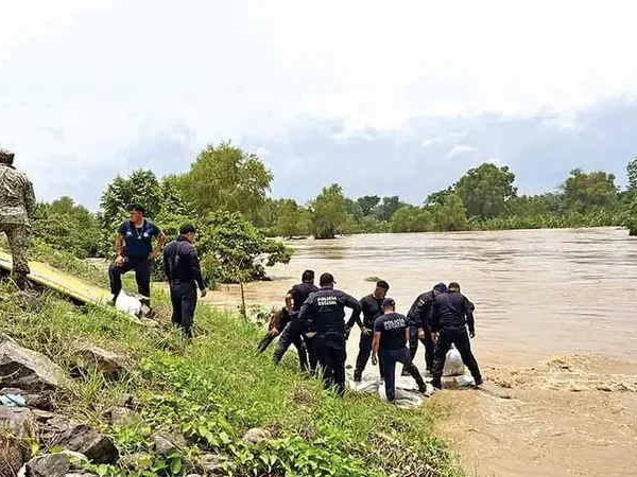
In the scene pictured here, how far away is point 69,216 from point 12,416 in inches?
1393

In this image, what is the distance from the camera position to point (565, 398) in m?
9.53

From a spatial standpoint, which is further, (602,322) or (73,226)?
(73,226)

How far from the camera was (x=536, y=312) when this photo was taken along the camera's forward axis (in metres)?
18.5

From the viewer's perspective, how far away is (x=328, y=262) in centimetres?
3897

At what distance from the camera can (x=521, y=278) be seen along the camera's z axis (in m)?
27.0

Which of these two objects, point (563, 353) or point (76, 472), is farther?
point (563, 353)

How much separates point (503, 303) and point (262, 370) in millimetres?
13873

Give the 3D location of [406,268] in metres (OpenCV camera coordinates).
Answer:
(4.32, 1.50, 32.52)

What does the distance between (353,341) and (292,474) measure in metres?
8.88

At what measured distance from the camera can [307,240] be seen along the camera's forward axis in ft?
259

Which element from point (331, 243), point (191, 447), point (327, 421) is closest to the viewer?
point (191, 447)

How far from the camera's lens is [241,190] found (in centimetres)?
3985

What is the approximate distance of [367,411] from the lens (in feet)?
24.5

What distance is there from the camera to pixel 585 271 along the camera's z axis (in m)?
28.6

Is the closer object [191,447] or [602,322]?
[191,447]

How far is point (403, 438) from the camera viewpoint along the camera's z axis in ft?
22.3

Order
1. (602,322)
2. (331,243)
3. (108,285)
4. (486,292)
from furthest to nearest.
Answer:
(331,243) > (486,292) > (602,322) > (108,285)

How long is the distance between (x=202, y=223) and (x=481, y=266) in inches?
586

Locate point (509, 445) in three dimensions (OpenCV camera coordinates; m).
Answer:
(2.20, 2.40, 7.65)

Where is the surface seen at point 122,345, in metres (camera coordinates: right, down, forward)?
(-1.98, 1.08, 6.56)

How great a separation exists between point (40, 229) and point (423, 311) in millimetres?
14559

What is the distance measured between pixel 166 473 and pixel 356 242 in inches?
2467
